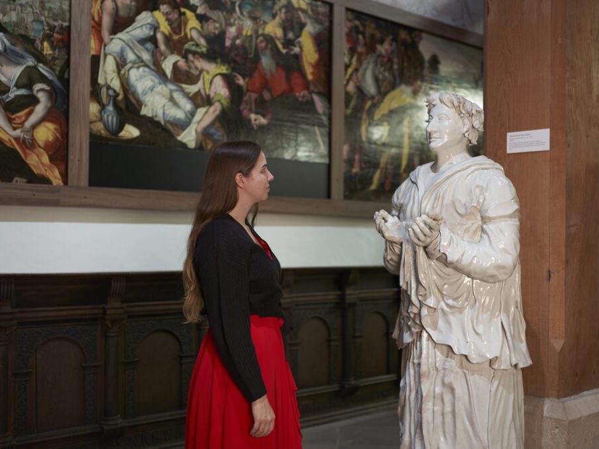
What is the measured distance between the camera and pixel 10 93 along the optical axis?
4209 millimetres

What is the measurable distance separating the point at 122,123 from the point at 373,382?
3178mm

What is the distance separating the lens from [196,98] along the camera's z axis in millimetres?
5071

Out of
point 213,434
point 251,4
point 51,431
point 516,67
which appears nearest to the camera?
point 213,434

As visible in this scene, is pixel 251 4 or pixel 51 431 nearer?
pixel 51 431

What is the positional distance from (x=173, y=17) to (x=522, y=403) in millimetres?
3672

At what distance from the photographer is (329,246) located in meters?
5.90

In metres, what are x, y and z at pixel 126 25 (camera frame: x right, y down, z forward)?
(-1.22, -1.41, 4.71)

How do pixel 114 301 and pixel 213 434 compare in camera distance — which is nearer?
pixel 213 434

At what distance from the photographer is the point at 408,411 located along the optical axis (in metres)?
2.75

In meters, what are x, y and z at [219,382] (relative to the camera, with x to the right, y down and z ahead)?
(-0.28, 0.55, 2.31)

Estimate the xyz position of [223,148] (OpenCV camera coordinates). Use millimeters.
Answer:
(-279, -280, 2446)

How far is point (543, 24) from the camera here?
334cm

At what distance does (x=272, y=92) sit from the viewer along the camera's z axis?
5.54 metres

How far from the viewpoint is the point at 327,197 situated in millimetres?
5897

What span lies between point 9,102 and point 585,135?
343 cm

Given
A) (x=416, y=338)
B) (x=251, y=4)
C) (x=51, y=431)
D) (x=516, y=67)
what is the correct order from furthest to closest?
(x=251, y=4) → (x=51, y=431) → (x=516, y=67) → (x=416, y=338)

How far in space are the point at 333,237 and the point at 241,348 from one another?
378cm

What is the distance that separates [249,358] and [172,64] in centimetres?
327

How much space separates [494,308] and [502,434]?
51 cm

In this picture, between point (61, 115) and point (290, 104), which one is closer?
point (61, 115)

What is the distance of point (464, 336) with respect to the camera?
2.61 meters

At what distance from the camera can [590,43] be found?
11.4 feet
